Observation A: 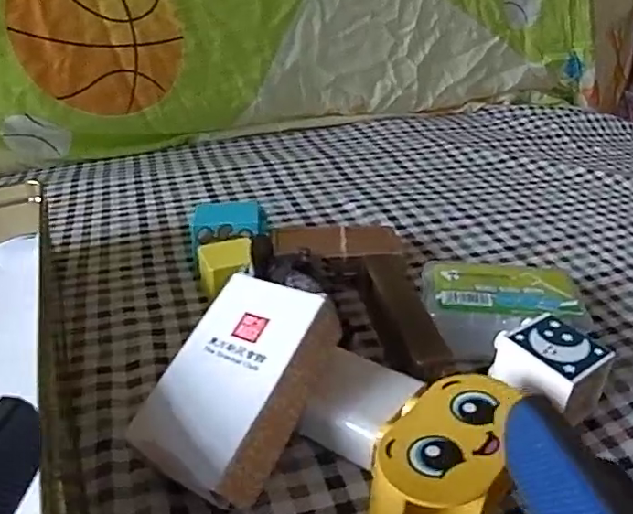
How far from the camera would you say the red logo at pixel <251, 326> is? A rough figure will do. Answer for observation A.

0.19m

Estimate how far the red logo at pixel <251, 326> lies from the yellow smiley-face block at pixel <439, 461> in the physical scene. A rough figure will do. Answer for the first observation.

0.08m

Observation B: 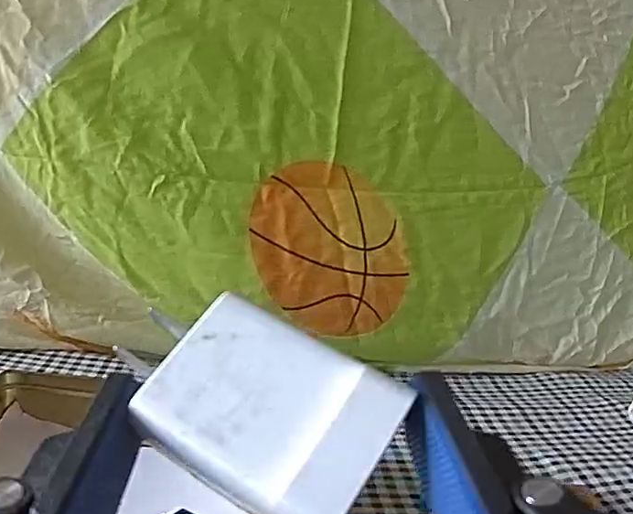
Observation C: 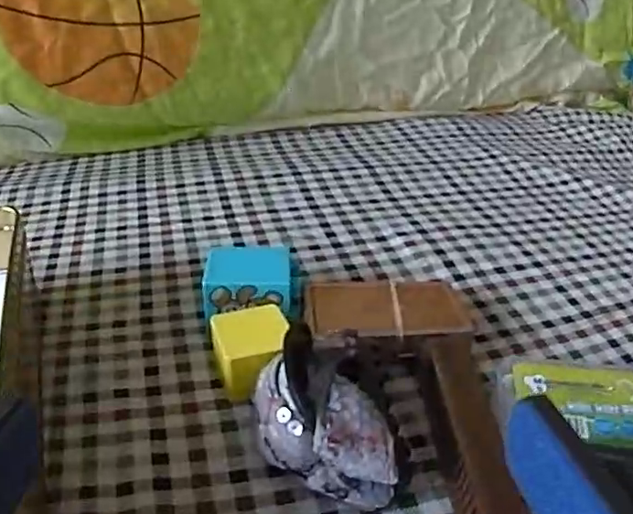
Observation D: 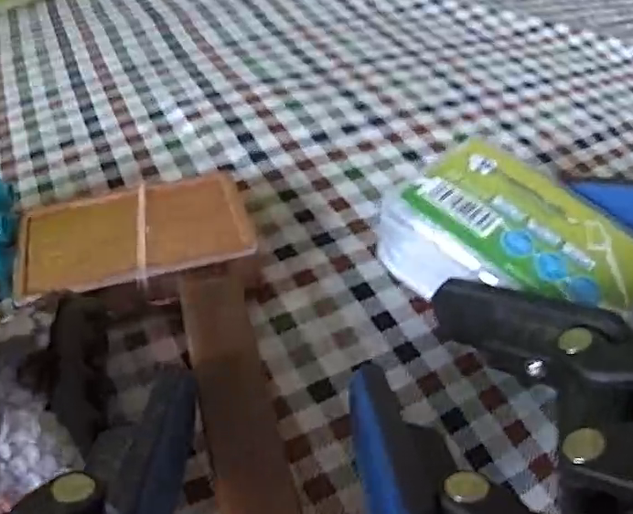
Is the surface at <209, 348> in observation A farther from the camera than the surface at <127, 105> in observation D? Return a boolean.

false

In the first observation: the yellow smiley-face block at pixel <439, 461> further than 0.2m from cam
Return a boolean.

false

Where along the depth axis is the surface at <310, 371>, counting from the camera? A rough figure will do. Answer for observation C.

0.19m

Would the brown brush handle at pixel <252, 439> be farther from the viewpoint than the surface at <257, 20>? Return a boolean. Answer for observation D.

false

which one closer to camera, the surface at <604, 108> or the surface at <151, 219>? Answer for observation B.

the surface at <151, 219>

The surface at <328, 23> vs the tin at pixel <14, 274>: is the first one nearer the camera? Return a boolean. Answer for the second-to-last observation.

false

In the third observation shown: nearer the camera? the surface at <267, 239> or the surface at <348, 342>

the surface at <348, 342>

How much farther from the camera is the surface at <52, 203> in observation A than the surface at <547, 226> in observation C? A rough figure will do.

0.06m

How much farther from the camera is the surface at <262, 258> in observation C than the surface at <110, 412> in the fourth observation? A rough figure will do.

0.11m

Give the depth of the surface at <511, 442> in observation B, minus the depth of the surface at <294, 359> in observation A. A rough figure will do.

0.25m

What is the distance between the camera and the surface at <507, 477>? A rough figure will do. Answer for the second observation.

0.08m

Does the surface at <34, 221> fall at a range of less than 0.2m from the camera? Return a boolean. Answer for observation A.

false

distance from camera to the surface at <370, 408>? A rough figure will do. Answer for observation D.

0.10m

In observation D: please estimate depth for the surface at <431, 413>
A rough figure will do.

0.14m

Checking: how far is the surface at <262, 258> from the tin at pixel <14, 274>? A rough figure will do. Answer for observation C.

0.11m

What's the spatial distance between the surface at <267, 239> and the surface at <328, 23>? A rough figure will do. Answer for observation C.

0.20m

